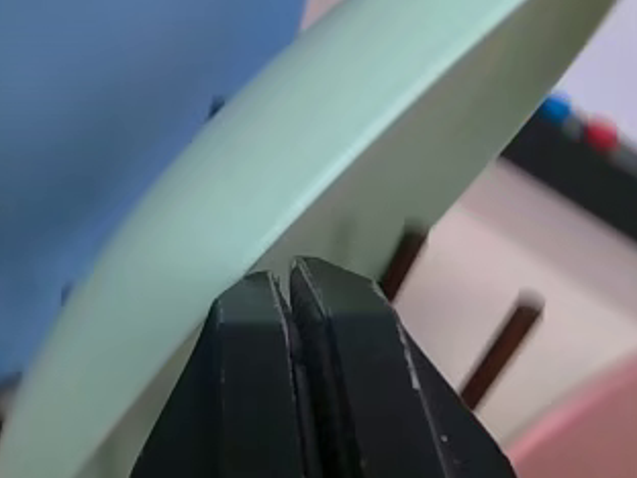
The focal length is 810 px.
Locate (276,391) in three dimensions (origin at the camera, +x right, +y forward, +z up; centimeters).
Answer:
(-0.4, 6.7, -1.3)

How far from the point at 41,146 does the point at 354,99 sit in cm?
14.5

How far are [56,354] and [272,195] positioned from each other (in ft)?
0.134

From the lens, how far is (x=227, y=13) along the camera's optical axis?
0.827 feet

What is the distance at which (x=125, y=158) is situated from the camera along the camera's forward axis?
0.248 m

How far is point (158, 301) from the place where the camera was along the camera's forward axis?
0.321 feet

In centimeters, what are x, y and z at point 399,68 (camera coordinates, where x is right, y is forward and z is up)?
(1.0, 10.2, 2.1)

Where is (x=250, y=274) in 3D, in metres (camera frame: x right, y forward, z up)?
(-0.008, 0.094, -0.004)

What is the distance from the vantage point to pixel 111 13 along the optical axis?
0.220m

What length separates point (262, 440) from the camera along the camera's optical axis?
0.206 feet

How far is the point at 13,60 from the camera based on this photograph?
0.198m

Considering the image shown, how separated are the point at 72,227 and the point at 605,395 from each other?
15.3 centimetres

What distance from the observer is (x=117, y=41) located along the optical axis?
0.227 metres

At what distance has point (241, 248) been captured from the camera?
95 mm

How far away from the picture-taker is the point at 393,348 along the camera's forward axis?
74 mm

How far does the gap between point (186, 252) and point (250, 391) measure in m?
0.035

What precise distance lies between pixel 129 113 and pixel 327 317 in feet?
0.600

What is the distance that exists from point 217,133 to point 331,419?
0.054m
